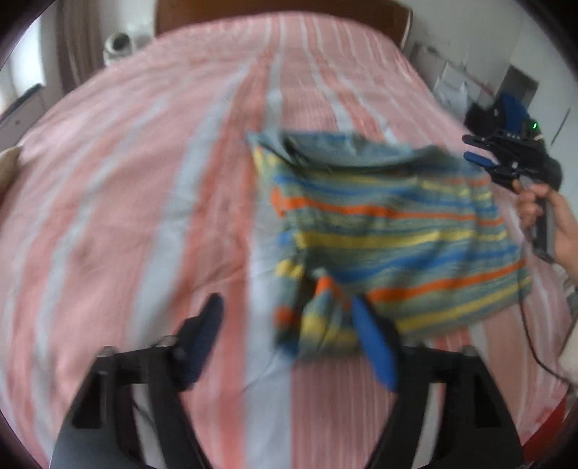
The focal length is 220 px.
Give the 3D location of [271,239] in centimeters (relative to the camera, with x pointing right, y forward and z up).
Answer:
(-1.1, 16.0, 0.0)

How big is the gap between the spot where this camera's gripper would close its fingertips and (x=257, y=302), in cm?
1.9

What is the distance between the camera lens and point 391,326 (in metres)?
0.081

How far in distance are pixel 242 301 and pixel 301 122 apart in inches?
9.66

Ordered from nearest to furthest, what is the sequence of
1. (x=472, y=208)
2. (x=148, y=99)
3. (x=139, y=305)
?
(x=139, y=305) → (x=472, y=208) → (x=148, y=99)

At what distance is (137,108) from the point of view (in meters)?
0.255

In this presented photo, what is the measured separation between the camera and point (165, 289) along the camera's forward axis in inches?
5.04

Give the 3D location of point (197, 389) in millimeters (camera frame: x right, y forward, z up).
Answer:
(-51, 98, -85)

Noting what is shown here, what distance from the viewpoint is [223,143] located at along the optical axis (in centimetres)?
21.5

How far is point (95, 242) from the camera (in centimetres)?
13.4

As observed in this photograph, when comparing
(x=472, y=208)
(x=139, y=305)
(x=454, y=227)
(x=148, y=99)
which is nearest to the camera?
(x=139, y=305)

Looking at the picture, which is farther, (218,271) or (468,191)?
(468,191)

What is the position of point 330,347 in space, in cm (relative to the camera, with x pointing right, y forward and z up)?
(2.5, 11.9, -6.4)

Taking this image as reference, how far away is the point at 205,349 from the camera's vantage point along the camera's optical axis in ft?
0.264

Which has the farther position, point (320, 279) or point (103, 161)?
point (103, 161)

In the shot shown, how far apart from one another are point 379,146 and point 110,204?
1.069ft

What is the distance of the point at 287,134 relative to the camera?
0.248m

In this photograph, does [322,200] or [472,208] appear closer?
[322,200]

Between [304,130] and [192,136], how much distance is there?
0.138 meters

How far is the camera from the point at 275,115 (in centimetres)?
27.1

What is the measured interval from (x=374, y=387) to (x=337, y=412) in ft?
0.092

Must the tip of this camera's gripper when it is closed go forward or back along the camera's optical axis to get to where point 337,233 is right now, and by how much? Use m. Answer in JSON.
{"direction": "forward", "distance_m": 0.036}

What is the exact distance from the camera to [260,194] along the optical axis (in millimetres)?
184

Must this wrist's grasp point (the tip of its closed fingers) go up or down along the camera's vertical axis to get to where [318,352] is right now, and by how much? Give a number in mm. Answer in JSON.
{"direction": "down", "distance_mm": 30}

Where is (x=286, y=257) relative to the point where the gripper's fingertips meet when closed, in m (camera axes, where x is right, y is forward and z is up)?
(0.000, 0.012, 0.023)

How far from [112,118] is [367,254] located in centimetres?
40.5

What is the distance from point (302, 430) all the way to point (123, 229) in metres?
0.191
